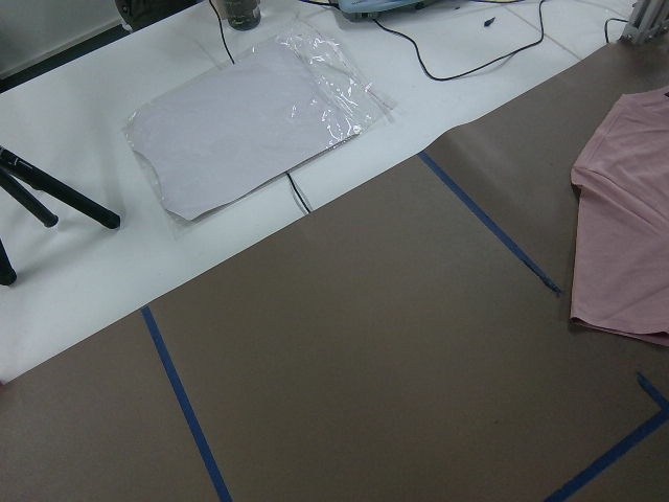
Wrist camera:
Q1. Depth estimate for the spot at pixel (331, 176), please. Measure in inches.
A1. ~30.9 in

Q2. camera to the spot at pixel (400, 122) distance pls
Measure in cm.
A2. ~82.7 cm

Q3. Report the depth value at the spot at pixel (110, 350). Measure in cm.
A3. ~56.2 cm

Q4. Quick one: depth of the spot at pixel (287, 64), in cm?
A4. ~93.0 cm

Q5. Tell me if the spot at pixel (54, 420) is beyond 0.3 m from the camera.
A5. yes

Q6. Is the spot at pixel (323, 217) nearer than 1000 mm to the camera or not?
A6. yes

